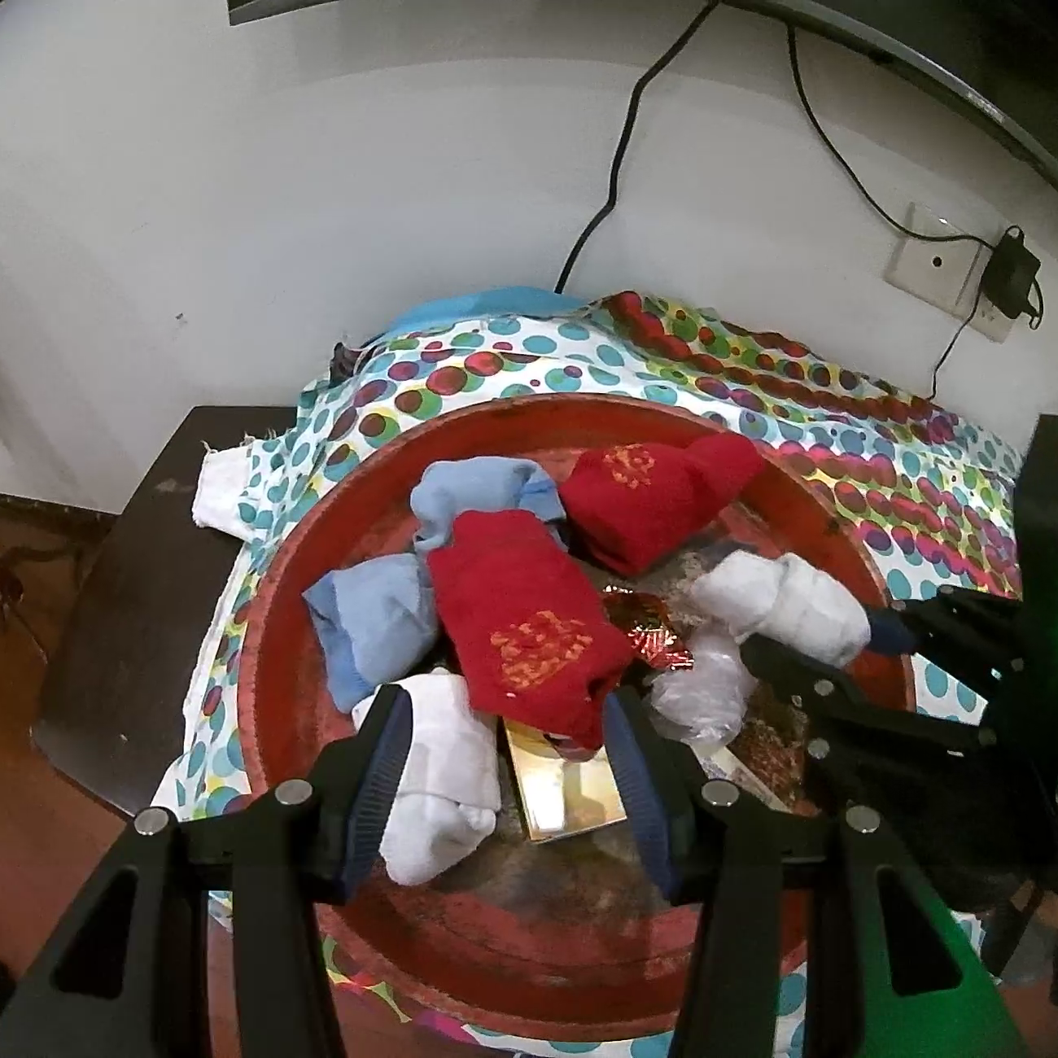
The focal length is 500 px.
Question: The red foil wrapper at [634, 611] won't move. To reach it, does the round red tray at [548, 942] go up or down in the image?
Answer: up

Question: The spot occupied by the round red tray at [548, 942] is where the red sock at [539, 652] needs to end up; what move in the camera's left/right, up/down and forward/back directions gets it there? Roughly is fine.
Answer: right: 1 cm, down: 13 cm, forward: 1 cm

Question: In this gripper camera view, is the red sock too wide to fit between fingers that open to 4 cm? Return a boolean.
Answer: true

